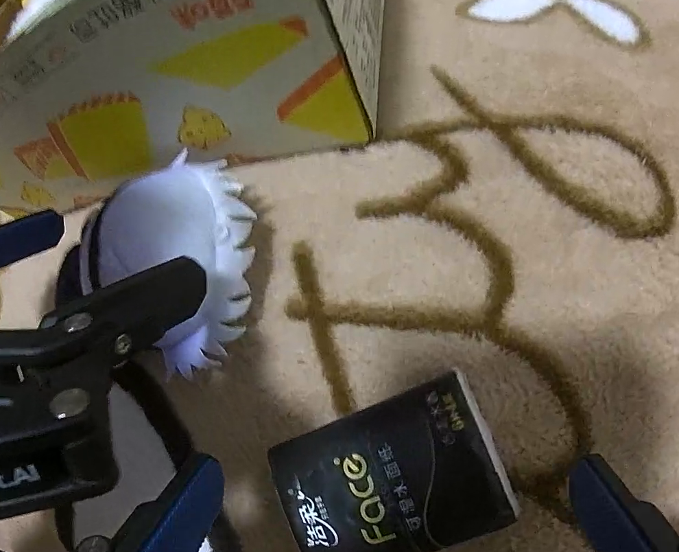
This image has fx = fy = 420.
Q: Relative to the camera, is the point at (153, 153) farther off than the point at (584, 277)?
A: Yep
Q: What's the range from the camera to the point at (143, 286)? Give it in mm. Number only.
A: 103
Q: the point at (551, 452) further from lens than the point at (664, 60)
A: Nope
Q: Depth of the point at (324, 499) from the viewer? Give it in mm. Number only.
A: 107
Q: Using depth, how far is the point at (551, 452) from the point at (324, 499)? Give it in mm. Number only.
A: 70
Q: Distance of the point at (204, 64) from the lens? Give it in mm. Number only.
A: 120
